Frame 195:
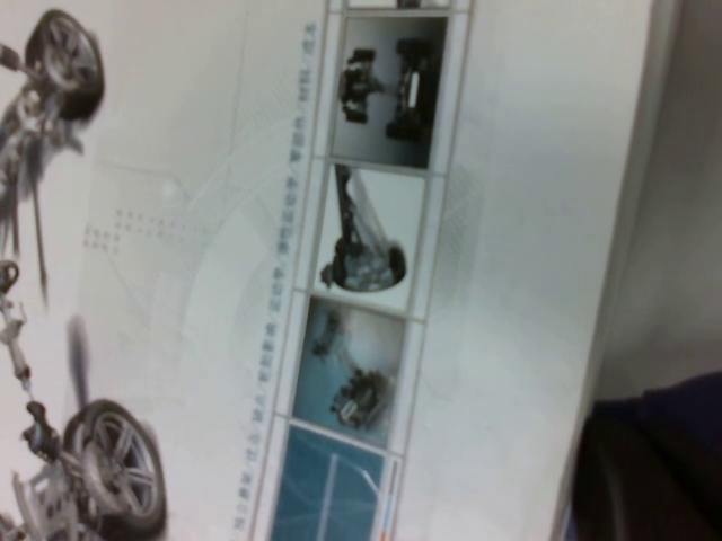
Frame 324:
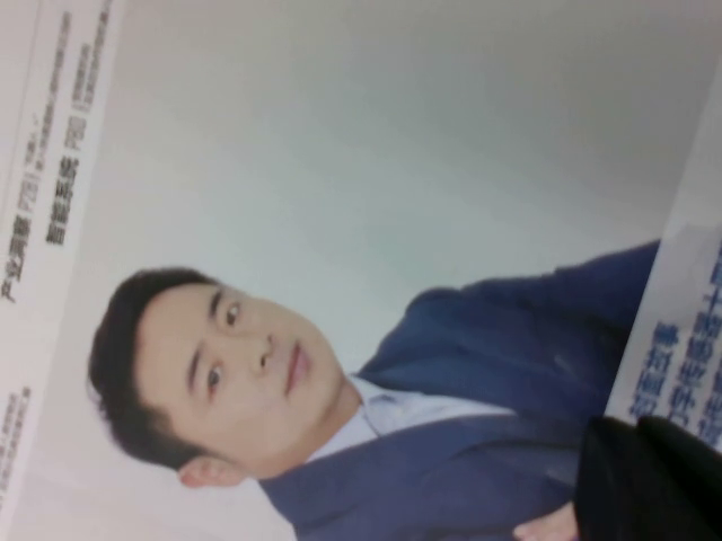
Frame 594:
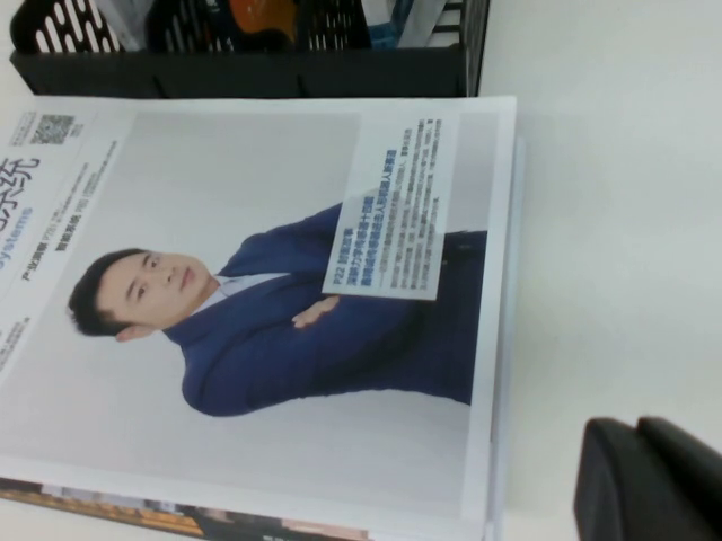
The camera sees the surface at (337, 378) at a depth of 0.273 metres.
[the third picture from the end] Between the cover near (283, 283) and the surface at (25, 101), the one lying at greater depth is the surface at (25, 101).
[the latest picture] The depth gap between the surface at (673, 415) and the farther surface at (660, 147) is 0.081 metres.
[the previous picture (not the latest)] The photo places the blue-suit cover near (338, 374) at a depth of 0.152 metres.
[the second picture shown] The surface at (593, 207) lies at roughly 0.134 metres from the camera.
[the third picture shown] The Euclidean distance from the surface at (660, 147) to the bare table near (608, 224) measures 0.063 metres.
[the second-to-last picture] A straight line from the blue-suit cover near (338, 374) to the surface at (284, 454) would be 0.023 metres long.
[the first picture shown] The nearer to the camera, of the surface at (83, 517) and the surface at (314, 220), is the surface at (314, 220).
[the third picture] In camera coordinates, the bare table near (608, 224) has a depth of 0.360 metres.
